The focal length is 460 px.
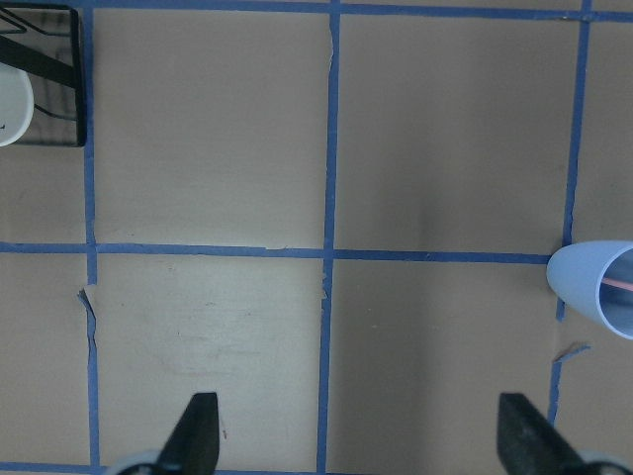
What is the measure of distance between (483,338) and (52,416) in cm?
45.8

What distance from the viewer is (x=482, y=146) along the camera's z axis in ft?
1.493

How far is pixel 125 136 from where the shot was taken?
17.93 inches

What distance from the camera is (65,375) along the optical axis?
478 mm

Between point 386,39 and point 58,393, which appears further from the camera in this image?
point 58,393

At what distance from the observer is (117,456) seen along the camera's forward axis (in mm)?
487

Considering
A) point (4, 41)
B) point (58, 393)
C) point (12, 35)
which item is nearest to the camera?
point (4, 41)

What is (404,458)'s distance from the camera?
1.592 ft

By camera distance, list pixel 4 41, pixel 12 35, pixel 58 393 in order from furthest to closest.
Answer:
pixel 58 393, pixel 12 35, pixel 4 41

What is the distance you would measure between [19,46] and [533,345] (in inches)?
21.17

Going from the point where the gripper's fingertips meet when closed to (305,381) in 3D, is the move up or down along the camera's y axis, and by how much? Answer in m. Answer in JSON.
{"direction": "down", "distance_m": 0.091}

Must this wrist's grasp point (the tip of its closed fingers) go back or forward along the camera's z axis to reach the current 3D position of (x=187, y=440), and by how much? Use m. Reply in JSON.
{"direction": "back", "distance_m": 0.044}

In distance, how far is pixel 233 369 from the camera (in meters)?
0.477

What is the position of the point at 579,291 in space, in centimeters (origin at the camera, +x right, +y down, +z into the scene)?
(22.3, 4.5, 39.3)

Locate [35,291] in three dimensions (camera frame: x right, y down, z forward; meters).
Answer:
(-0.292, 0.053, 0.470)

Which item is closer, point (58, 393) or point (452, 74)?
point (452, 74)

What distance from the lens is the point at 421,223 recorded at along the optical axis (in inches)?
18.20

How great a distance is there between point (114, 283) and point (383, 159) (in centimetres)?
30.1

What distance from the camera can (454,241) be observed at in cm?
46.4

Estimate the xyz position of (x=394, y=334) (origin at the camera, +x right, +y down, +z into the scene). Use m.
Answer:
(0.077, 0.099, 0.473)

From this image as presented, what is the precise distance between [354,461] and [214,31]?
0.461m

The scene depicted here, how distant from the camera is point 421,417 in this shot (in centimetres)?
48.1

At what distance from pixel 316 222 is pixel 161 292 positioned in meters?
0.174

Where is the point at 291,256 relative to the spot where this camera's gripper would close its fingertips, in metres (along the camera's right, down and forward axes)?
(-0.041, -0.040, 0.306)

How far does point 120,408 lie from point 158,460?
42.5 cm

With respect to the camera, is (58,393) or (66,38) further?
(58,393)

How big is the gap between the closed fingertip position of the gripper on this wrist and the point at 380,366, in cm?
32.9
